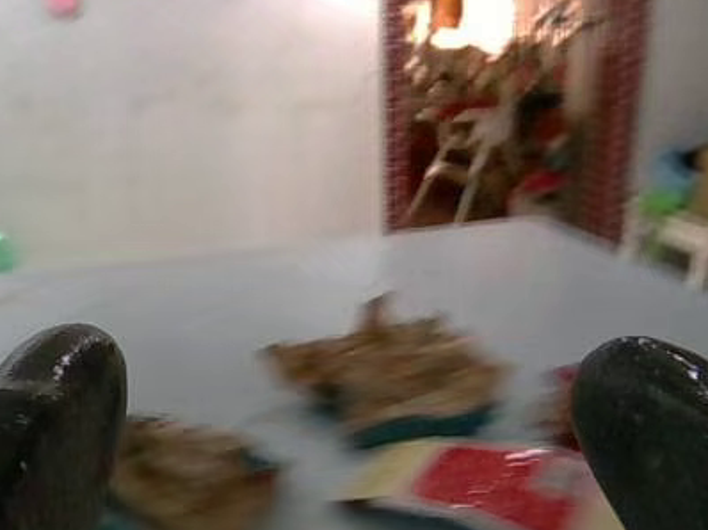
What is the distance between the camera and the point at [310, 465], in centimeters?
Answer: 40.2 centimeters
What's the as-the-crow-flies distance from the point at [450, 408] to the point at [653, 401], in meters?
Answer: 0.359 meters
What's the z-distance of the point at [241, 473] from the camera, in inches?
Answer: 14.1 inches
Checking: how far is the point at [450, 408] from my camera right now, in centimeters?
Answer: 43.7 centimeters
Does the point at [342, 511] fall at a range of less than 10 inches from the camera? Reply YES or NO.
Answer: NO
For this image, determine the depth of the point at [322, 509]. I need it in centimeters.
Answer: 36.0 centimeters
